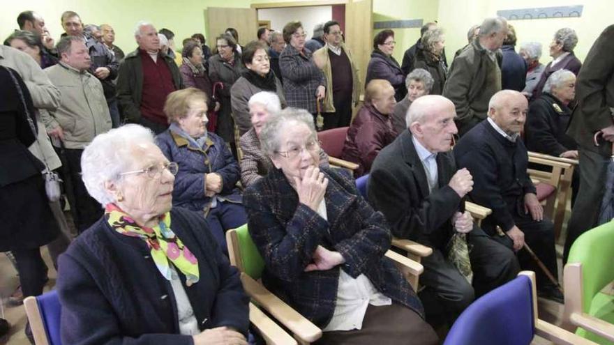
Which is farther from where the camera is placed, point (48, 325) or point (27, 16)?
point (27, 16)

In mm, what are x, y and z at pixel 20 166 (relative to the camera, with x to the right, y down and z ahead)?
(-1300, -29, 1857)

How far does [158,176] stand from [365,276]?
81cm

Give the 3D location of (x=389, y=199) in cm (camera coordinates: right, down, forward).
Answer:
(37, 12, 181)

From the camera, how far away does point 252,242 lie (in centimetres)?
159

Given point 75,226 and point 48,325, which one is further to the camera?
point 75,226

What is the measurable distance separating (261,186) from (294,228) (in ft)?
0.76

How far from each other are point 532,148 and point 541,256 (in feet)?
3.96

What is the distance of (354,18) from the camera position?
21.0 ft

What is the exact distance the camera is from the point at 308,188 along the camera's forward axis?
1418 mm

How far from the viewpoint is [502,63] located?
3.72 metres

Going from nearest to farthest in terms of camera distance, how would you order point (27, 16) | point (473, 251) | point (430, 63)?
point (473, 251)
point (27, 16)
point (430, 63)

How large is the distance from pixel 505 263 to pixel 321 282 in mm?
1057

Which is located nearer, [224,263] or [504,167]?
[224,263]

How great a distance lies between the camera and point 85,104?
2.66 metres

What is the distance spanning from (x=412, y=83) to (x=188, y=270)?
8.03 feet

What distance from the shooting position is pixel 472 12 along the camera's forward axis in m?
5.28

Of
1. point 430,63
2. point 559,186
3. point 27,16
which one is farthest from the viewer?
point 430,63

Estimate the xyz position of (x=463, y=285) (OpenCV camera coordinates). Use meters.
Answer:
(0.68, 0.49, 1.79)

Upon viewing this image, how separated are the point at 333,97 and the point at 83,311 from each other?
3.44 m

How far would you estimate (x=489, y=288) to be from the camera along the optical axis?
204 cm

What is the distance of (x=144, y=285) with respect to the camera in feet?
3.64

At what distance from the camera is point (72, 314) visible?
3.35 feet
